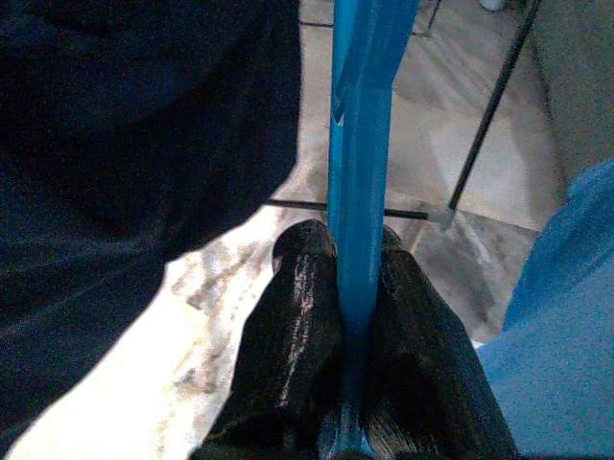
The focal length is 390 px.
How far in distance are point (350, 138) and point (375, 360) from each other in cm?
3.4

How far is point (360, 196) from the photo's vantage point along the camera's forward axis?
6.0 centimetres

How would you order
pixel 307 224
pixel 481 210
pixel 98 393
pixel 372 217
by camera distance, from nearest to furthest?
pixel 372 217 < pixel 307 224 < pixel 98 393 < pixel 481 210

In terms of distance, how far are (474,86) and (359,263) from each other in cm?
118.4

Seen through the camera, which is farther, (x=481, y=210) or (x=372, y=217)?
(x=481, y=210)

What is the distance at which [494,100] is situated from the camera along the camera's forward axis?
74.4 centimetres

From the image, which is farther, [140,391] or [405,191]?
[405,191]

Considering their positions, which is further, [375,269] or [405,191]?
[405,191]

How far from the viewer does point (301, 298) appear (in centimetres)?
6.2

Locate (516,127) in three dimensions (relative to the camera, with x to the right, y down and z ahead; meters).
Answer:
(0.550, -0.256, 1.024)

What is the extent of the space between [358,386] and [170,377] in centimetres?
77.3

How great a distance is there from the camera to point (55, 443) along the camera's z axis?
69.0 centimetres

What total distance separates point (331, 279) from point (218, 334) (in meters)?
0.764

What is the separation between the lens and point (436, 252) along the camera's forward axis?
87.8 cm

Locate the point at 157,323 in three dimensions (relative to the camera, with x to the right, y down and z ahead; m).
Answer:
(-0.300, 0.197, 0.786)

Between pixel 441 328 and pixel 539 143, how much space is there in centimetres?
113.0

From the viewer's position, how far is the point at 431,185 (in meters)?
0.946

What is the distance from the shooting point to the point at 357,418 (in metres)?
0.070

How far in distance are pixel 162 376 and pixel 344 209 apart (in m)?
0.793

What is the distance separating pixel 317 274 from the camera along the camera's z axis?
6.7cm

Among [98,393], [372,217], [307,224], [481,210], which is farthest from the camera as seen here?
[481,210]

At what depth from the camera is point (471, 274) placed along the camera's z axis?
86.1 centimetres

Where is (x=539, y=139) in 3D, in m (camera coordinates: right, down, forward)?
(0.602, -0.223, 1.009)
